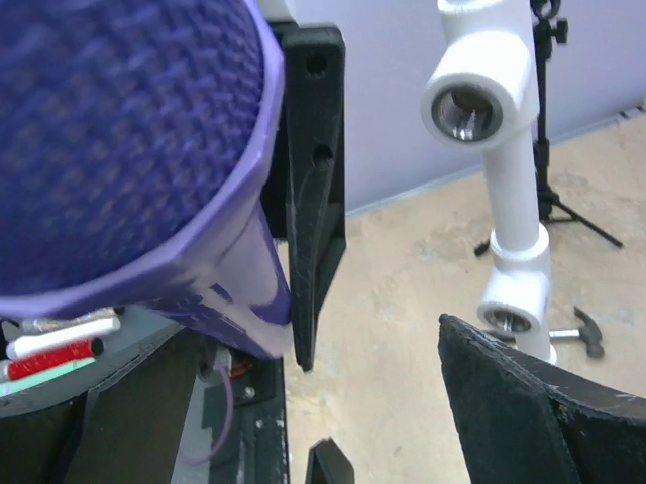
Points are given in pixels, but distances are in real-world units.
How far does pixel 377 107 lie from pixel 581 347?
0.484 metres

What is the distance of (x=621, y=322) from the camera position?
0.528 metres

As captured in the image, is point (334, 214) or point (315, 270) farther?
point (334, 214)

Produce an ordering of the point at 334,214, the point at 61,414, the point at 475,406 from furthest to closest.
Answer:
the point at 334,214 → the point at 475,406 → the point at 61,414

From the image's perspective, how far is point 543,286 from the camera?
0.865 ft

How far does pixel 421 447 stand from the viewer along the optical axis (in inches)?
20.20

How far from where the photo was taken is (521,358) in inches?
3.95

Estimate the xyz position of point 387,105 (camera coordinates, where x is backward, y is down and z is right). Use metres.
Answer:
(-0.759, -0.236, 0.111)

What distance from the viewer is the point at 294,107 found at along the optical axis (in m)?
0.159

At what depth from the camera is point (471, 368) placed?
115mm

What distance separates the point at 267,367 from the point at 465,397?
57.6cm

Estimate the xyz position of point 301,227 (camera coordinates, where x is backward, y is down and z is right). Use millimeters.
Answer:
(-165, -5, -8)

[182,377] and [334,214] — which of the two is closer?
[182,377]

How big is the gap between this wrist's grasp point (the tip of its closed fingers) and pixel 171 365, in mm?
51

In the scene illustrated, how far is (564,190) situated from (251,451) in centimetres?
61.8

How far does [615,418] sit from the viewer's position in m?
0.061

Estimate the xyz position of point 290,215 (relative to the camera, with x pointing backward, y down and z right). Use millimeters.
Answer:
(-167, -10, -12)

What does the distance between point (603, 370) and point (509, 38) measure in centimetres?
47.1

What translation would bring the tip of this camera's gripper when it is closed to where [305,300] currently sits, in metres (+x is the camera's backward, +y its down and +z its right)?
(-0.015, -0.006, -0.005)

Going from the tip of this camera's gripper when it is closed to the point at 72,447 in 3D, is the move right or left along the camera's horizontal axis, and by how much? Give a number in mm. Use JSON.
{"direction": "left", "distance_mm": 40}

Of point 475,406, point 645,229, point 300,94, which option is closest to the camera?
point 475,406

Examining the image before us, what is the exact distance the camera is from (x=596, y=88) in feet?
2.553

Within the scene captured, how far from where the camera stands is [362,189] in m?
0.869

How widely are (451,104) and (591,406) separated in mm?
134

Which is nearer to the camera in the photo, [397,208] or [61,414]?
[61,414]

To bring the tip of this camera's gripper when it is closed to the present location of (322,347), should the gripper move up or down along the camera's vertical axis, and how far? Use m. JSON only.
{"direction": "down", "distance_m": 0.131}

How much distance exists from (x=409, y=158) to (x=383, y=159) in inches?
2.01
